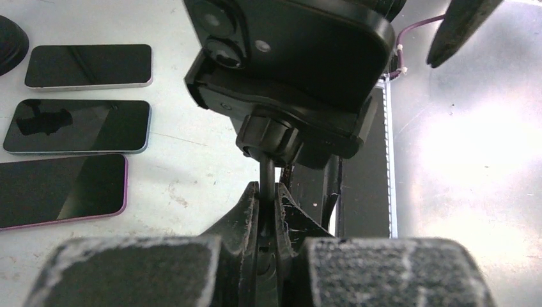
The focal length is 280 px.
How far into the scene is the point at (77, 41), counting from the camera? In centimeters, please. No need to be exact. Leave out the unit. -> 38
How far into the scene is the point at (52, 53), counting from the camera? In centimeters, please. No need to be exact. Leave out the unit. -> 35
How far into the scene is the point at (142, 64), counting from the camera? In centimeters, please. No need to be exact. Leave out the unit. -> 37
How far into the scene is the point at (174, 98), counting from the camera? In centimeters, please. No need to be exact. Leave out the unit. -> 36
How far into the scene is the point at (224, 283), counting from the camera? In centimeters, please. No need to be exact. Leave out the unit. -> 4
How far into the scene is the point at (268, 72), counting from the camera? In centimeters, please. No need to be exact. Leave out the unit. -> 10
